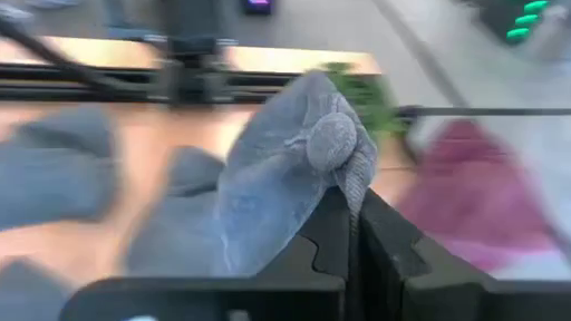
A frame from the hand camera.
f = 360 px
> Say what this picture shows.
A black gripper holds up a grey-blue cloth, with more pieces of cloth blurred behind it.
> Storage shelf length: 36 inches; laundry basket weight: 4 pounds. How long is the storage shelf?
36 inches
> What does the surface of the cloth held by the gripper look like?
It is a plain, soft-looking fabric with folds and a rounded bump.
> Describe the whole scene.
A grey-blue cloth is held in a black gripper at the front. Behind it, more grey-blue cloths lie on a light wood-coloured surface, and a dark pink cloth is on the right. The background is blurry, with black bars and some green lights near the top right corner.
> If I'm looking through this camera, how far away is the point located at (332, 143), in feet? Just the number.
0.3
> Depth to the point at (457, 68), please. Answer in feet. Just the number.
8.9
